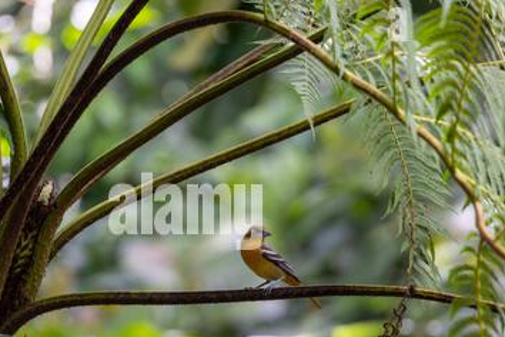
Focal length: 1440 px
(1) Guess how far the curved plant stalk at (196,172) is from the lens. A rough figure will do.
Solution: 223 cm
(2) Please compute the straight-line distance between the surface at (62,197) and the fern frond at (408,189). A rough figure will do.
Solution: 52 cm
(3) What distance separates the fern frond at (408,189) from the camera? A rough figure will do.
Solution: 212 cm
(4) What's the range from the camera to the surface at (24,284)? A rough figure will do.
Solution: 218 cm
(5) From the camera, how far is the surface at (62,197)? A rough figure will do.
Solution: 217 cm
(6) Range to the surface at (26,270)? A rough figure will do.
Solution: 218 cm
